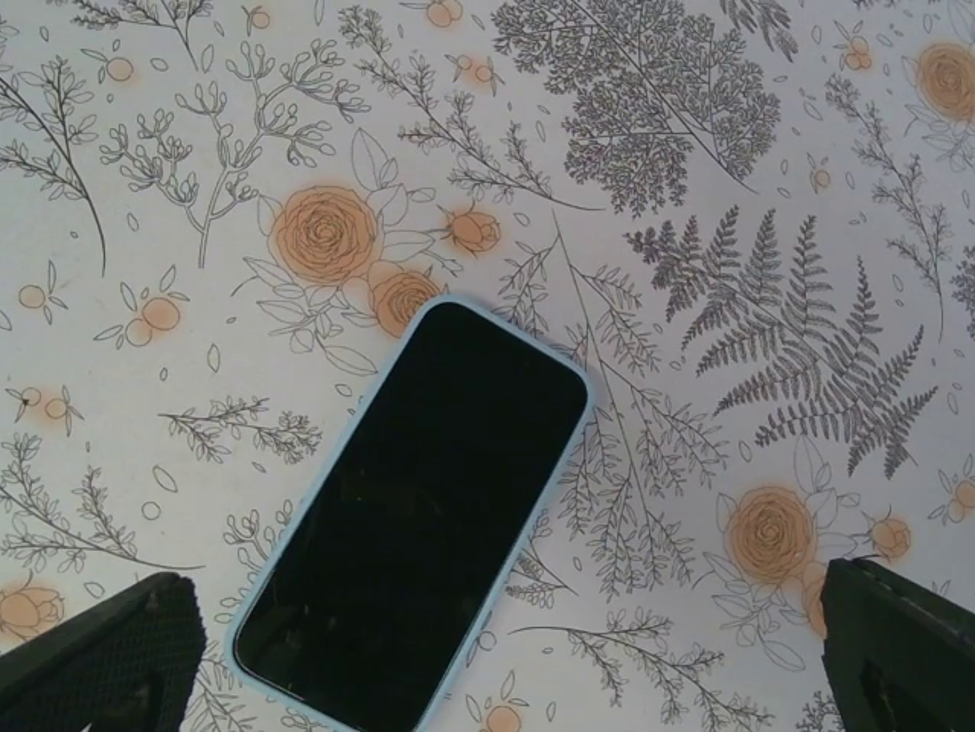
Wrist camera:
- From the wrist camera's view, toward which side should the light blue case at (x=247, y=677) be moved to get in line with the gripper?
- right
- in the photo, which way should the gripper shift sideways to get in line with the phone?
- left
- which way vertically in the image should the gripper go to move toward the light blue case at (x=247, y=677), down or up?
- down
